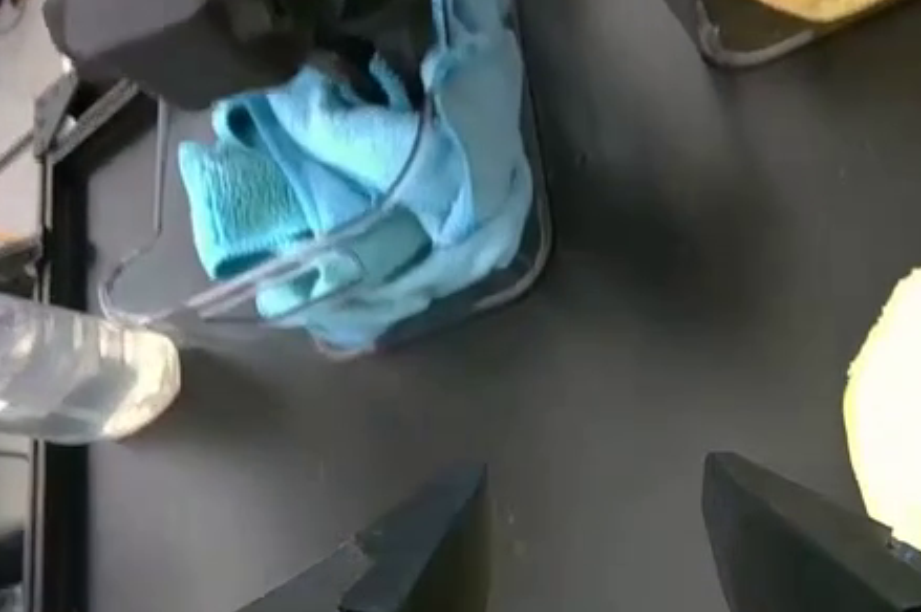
Query: Should a rope on the blue towel at (303,164) be pulled leftwards to centre it in the frame?
Result: no
Query: Taking x to grow rightward, would the offset dx = x_object - x_centre for the blue towel at (303,164) be positive or negative?
Result: negative
